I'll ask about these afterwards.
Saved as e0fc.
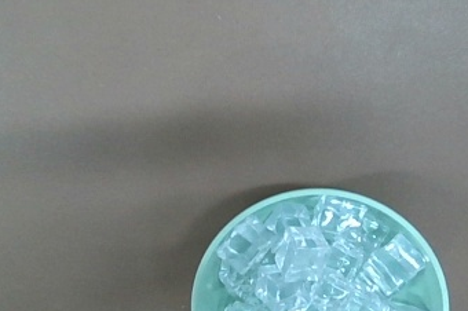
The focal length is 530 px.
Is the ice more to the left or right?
right
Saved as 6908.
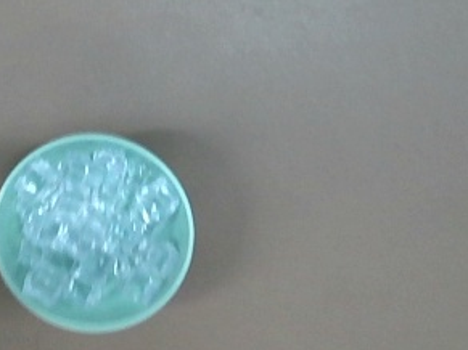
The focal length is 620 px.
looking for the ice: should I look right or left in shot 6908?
left
